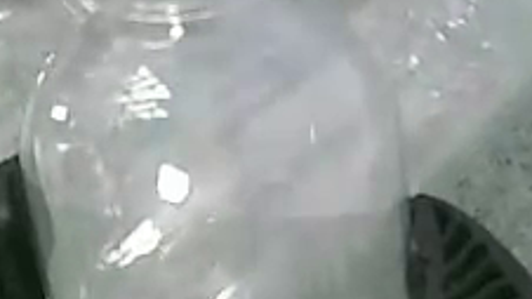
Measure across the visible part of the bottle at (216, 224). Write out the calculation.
True size ≈ 4.9 cm
Edge pixels: (45, 245), (400, 203)
Apparent size = sqrt((400 - 45)^2 + (245 - 203)^2) = 357 px
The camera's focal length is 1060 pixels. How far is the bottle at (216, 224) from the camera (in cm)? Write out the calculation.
Depth = focal length * true size / apparent size = 1060 * 4.9 / 357 = 14.5 cm
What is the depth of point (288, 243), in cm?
14.5
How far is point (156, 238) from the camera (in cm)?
14.2
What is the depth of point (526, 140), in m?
0.209
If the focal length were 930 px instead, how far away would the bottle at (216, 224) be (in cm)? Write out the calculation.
Depth = focal length * true size / apparent size = 930 * 4.9 / 357 = 12.8 cm
